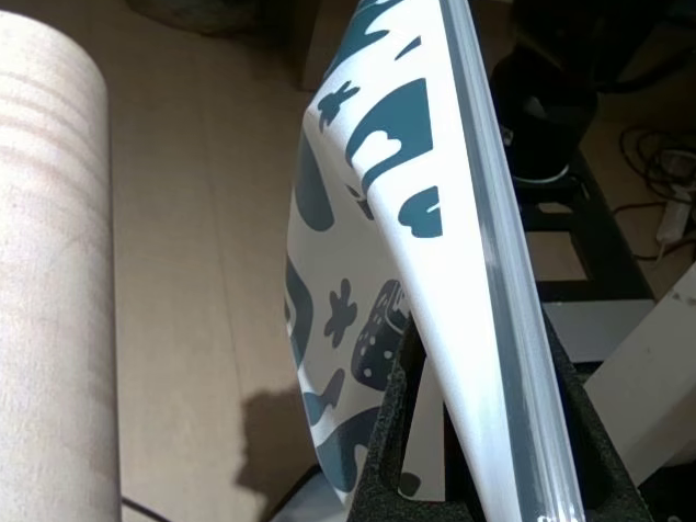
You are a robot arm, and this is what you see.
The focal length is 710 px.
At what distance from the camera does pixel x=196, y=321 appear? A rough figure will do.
45 inches

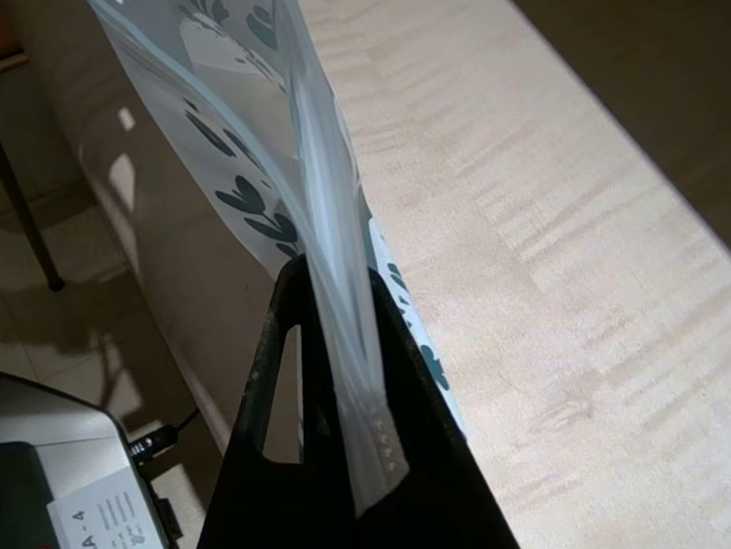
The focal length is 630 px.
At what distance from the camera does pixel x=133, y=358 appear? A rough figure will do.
39 inches

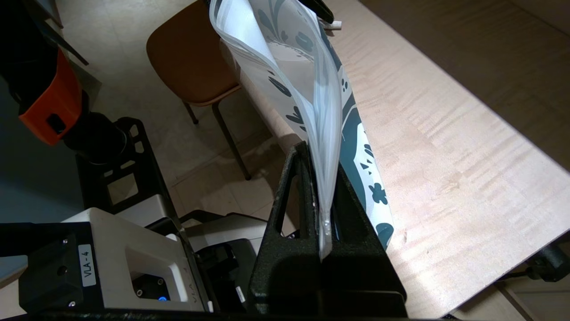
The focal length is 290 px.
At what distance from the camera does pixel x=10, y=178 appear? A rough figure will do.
33 inches

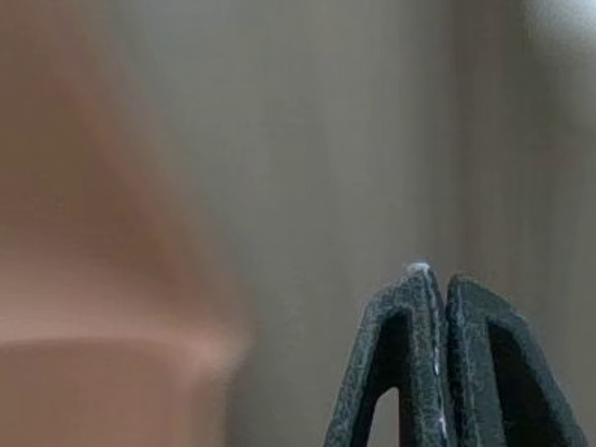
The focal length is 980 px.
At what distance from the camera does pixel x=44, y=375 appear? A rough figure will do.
23 inches

